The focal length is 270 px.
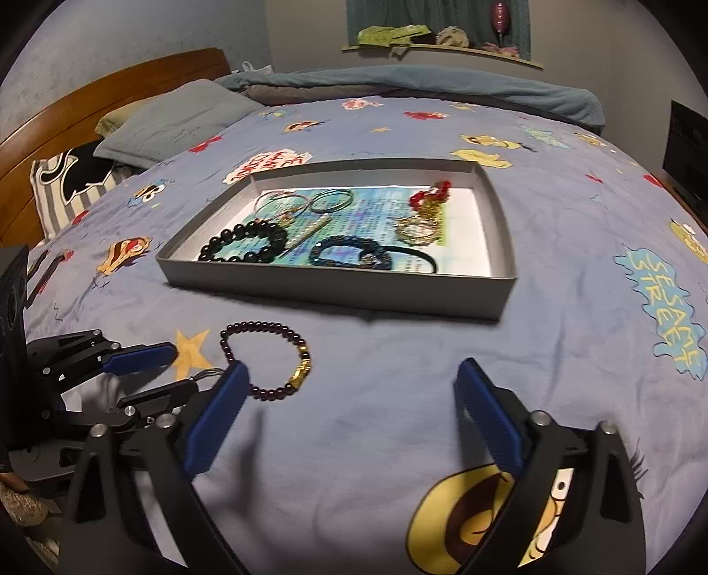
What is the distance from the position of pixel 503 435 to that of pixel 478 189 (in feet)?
0.812

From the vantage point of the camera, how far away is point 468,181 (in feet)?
0.863

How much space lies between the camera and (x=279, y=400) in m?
0.138

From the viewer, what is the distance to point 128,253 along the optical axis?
0.286 m

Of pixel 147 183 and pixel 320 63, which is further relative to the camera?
pixel 320 63

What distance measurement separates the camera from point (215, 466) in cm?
11.5

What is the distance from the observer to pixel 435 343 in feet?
0.474

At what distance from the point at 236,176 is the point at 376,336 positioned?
405mm

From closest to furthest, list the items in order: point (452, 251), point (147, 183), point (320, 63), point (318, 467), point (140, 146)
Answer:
point (318, 467) < point (452, 251) < point (147, 183) < point (140, 146) < point (320, 63)

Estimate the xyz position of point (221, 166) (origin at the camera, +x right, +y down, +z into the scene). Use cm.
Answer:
(-26.7, -25.7, 47.8)

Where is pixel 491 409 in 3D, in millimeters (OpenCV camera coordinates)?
(49, 41, 78)

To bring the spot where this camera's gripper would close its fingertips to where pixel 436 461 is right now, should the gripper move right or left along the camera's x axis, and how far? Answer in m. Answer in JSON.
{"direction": "right", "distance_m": 0.038}

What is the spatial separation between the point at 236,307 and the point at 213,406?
0.404 ft

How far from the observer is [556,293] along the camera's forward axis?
15.5cm

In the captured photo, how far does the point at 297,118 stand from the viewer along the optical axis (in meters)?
0.724

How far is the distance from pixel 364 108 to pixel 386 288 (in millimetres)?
830

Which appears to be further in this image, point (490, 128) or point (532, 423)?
point (490, 128)

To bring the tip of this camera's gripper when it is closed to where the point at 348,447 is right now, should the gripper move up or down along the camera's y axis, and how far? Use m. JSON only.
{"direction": "down", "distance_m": 0.037}

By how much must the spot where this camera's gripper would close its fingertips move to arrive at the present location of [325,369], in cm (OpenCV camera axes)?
(-1.5, 0.7, 1.7)

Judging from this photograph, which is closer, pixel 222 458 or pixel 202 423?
pixel 202 423

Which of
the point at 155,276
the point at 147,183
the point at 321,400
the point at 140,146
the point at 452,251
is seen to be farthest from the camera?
the point at 140,146

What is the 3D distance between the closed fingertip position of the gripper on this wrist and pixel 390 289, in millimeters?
49

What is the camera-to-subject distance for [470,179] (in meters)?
0.261

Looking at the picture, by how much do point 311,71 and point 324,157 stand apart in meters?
1.016

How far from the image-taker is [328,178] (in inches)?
12.28

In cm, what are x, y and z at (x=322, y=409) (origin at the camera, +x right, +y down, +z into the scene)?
(-1.4, 6.0, 12.9)

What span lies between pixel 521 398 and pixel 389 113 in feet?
2.536
